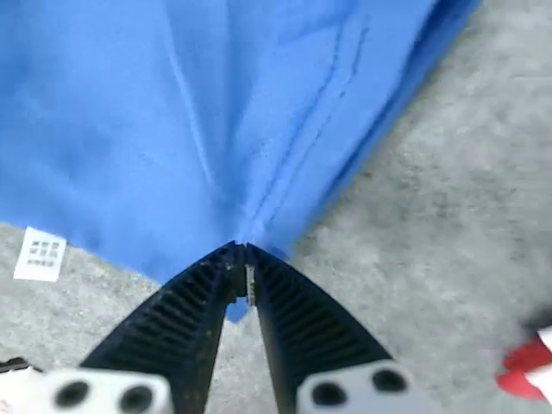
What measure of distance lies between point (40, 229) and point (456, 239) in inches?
6.96

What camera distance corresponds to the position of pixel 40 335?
8.63 inches

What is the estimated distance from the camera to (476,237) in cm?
15.0

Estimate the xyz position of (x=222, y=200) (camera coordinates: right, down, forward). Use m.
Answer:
(-0.020, -0.001, 0.158)

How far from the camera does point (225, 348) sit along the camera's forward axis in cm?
21.4

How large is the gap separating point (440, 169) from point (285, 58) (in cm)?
6.6

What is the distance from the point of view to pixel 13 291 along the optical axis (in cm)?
20.1

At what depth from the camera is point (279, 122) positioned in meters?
0.14

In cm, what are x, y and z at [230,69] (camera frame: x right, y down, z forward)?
(-1.3, -4.4, 13.1)

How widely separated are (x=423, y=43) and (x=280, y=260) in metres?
0.08

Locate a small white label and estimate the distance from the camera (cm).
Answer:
[39, 254], 18.5 cm

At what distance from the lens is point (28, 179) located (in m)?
0.16

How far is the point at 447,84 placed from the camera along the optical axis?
0.12 meters

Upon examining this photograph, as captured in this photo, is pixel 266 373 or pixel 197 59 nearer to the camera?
pixel 197 59

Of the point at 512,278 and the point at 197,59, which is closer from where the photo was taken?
the point at 197,59

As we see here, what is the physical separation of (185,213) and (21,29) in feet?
0.28

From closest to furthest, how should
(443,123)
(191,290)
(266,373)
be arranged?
(191,290) → (443,123) → (266,373)

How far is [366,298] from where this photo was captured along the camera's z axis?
174mm
